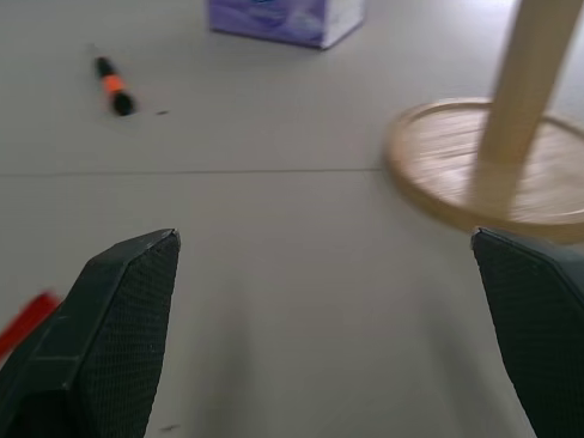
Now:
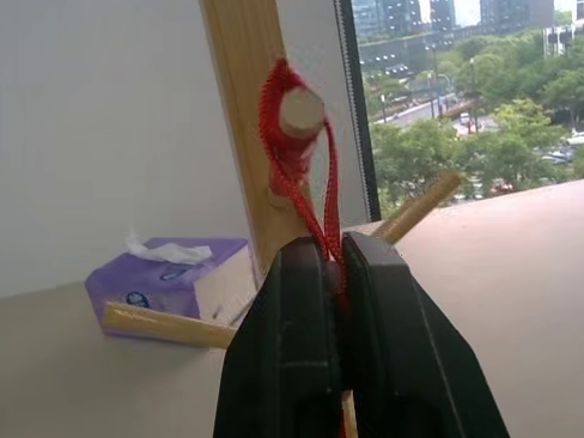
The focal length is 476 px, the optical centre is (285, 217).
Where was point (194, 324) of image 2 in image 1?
moved
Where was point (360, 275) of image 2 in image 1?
on the gripper
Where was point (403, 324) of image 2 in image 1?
on the gripper
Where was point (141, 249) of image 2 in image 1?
out of view
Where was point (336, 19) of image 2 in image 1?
out of view
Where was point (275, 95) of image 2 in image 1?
moved
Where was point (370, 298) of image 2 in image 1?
on the gripper
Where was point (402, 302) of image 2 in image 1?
on the gripper
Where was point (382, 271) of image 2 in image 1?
on the gripper
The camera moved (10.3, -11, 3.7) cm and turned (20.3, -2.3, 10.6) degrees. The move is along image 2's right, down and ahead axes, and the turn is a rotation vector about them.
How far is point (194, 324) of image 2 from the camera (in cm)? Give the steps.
In image 1: it moved, so can't triangulate
Estimated depth ≈ 14.2 cm
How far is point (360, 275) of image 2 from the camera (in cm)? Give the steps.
In image 1: it moves with the camera, so can't triangulate
Estimated depth ≈ 7.7 cm
